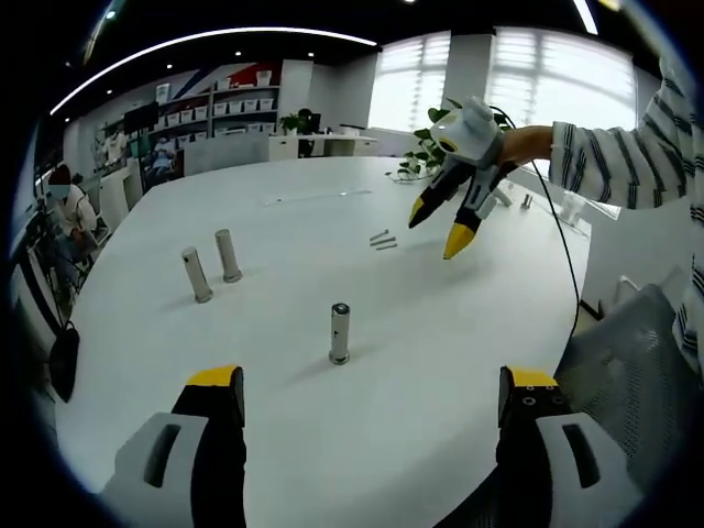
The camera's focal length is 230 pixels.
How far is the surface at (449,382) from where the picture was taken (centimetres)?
18.6
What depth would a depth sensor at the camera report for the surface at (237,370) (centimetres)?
8.9
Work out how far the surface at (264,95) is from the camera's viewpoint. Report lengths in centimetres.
331.1
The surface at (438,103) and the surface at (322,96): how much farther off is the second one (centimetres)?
162.9
